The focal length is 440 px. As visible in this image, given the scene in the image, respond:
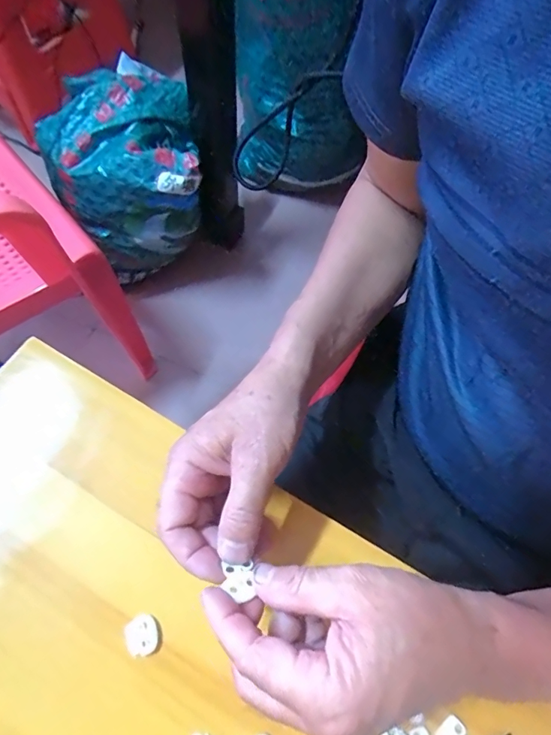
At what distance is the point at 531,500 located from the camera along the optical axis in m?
0.312

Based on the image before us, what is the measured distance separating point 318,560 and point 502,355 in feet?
0.618

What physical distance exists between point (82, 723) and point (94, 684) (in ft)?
0.067

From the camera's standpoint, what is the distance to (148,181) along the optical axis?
72.3 centimetres

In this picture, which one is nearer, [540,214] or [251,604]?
[540,214]

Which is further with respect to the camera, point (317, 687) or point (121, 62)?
point (121, 62)

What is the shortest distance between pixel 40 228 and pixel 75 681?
43.2 centimetres

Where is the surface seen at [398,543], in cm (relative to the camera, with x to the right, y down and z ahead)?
(11.9, 17.0, 42.9)

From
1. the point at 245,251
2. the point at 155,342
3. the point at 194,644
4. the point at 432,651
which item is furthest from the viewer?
the point at 245,251

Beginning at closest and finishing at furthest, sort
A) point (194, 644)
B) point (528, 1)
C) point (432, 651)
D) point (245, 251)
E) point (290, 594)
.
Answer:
point (528, 1) → point (432, 651) → point (290, 594) → point (194, 644) → point (245, 251)

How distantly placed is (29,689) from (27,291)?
1.510 ft

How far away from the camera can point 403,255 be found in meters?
0.364

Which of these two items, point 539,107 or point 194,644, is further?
point 194,644

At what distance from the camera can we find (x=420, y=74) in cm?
21.1

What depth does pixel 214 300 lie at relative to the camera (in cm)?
100.9

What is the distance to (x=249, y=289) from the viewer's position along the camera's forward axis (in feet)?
3.461

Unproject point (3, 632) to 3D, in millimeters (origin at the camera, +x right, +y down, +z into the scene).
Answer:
(-173, 168, 283)

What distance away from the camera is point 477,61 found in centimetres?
19.1

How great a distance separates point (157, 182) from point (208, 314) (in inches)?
13.29

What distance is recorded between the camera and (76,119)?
0.732 m

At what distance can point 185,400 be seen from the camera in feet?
3.060

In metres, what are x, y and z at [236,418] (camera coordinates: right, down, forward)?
(-0.024, 0.031, 0.268)

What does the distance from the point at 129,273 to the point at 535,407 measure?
0.787 meters
